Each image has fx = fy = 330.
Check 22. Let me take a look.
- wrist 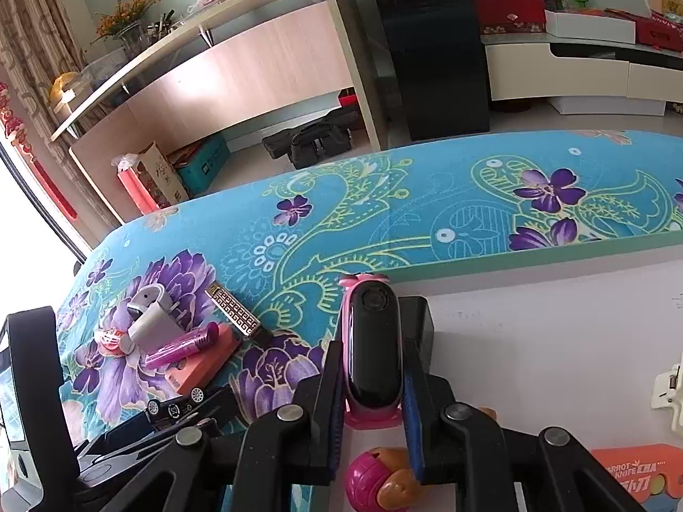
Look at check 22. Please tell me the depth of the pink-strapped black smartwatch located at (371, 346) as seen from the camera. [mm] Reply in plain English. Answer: 104 millimeters from the camera.
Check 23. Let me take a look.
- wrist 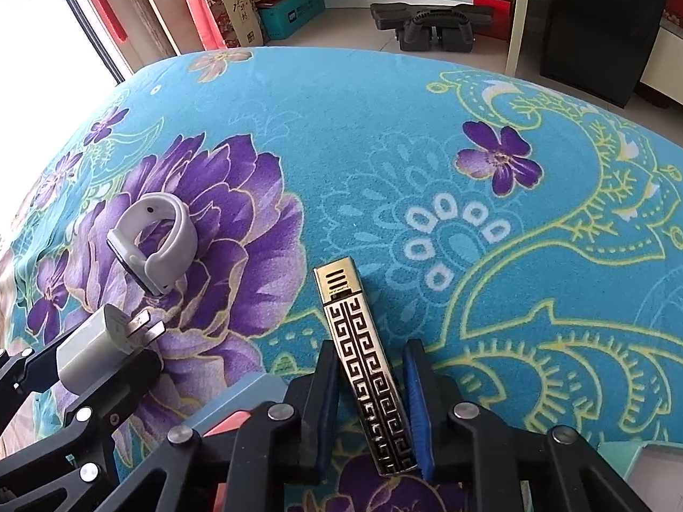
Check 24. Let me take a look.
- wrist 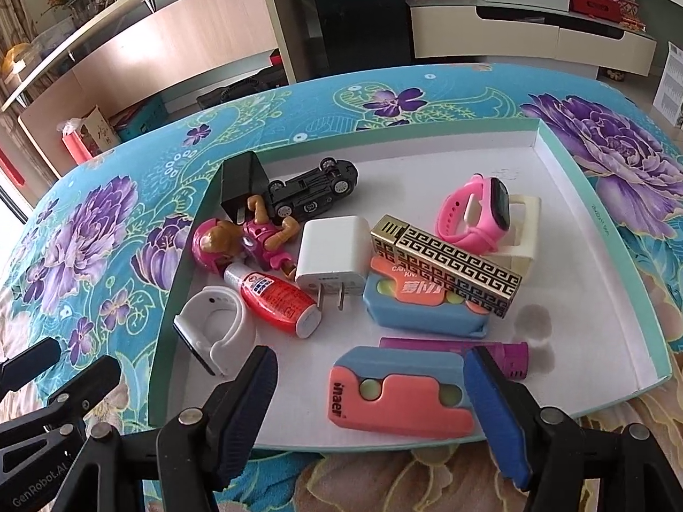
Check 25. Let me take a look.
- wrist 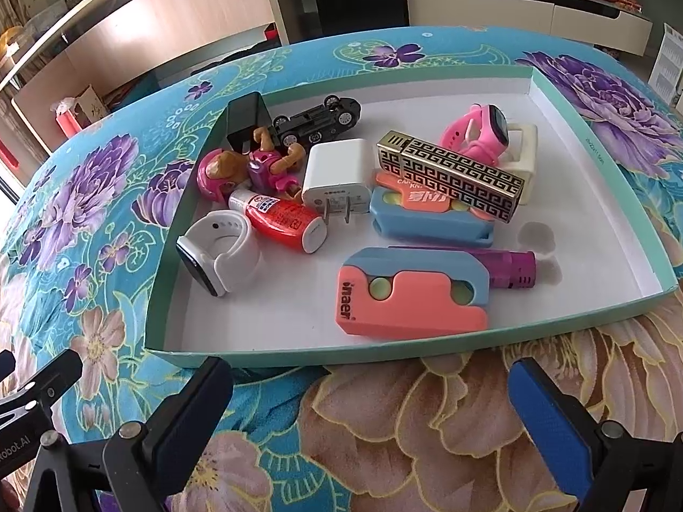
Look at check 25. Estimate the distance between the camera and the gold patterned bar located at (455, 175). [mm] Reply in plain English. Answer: Roughly 154 millimeters.
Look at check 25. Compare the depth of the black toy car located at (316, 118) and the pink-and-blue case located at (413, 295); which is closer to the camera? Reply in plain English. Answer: I'd say the pink-and-blue case.
